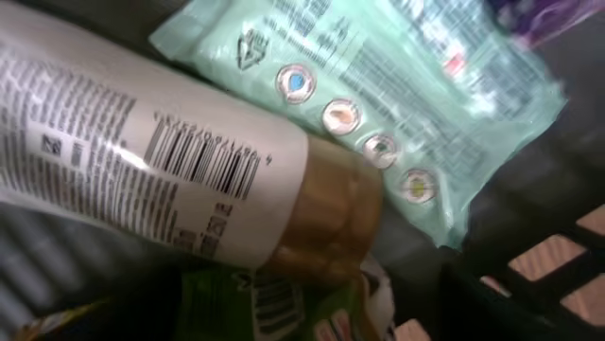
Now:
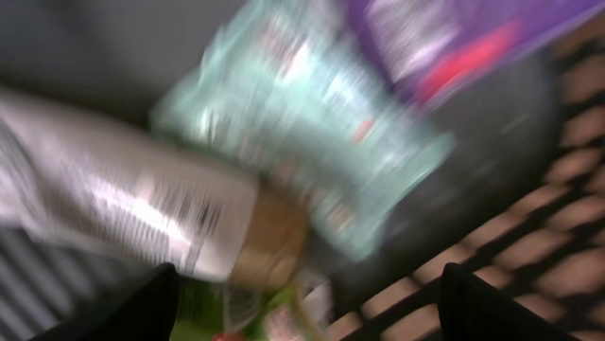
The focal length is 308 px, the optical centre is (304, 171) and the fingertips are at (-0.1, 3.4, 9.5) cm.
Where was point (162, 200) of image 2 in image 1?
[165, 154]
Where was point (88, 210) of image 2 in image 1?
[53, 165]
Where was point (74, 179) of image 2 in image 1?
[28, 114]
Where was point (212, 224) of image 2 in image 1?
[242, 189]
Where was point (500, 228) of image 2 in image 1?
out of view
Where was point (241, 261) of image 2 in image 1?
[283, 247]
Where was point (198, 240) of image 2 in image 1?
[220, 213]
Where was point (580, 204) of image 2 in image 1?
out of view
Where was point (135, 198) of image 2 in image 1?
[124, 149]
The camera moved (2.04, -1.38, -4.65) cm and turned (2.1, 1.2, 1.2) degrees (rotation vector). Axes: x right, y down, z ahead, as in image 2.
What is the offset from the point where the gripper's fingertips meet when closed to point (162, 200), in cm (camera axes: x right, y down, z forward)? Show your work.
Same point in image 1: (165, 154)
Lens distortion: small
Corrected for the turn = (165, 154) rotated by (-2.1, -1.2, -1.2) degrees = (157, 168)
Disparity in y = 168 - 200 = -32 px
Pixels from centre = 168 - 171 = -3 px
Depth = (focal length * move down - pixels from centre * move ahead) / disparity = (308 * (-1.38) - (-3) * (-4.65)) / (-32) = (-425.04 - 13.95) / (-32) = -438.99 / (-32) = 13.7 cm
Right of the camera = (x - centre x) * depth / focal length = (162 - 304) * 13.7 / 308 = -6.3 cm
Down from the camera = (y - centre y) * depth / focal length = (200 - 171) * 13.7 / 308 = 1.3 cm
Offset = (right, down, depth) - fingertips = (-6.3, 1.3, 13.7) - (-0.1, 3.4, 9.5) = (-6.2, -2.1, 4.2) cm
Is that point where the fingertips would close? no
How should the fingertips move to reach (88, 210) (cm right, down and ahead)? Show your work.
Same point in image 1: (53, 165)
Lens distortion: small
Corrected for the turn = (53, 165) rotated by (-2.1, -1.2, -1.2) degrees = (42, 182)
Disparity in x = 42 - 88 = -46 px
Pixels from centre = 42 - 304 = -262 px
Depth = (focal length * move right - pixels from centre * move ahead) / disparity = (308 * 2.04 - (-262) * (-4.65)) / (-46) = (628.32 - 1218.3) / (-46) = -589.98 / (-46) = 12.8 cm
Right of the camera = (x - centre x) * depth / focal length = (88 - 304) * 12.8 / 308 = -9.0 cm
Down from the camera = (y - centre y) * depth / focal length = (210 - 171) * 12.8 / 308 = 1.6 cm
Offset = (right, down, depth) - fingertips = (-9.0, 1.6, 12.8) - (-0.1, 3.4, 9.5) = (-8.9, -1.8, 3.3) cm
Is that point where the fingertips would close? no
